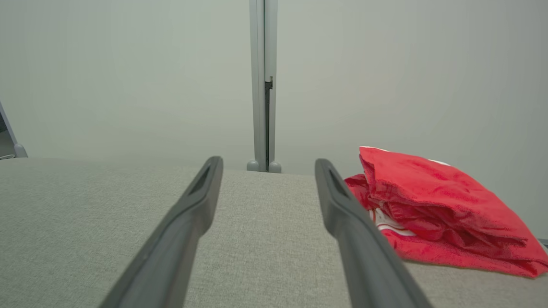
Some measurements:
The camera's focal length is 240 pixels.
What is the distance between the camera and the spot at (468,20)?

approx. 50.2 centimeters

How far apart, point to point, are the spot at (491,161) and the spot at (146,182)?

approx. 83.6 centimeters

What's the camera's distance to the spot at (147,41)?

approx. 63.0 centimeters

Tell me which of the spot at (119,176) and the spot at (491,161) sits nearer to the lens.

the spot at (119,176)

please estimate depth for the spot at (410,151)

approx. 64.6 centimeters

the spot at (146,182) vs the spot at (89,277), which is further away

the spot at (146,182)

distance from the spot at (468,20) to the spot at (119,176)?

approx. 79.0 centimeters

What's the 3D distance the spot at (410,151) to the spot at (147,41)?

approx. 78.4 centimeters

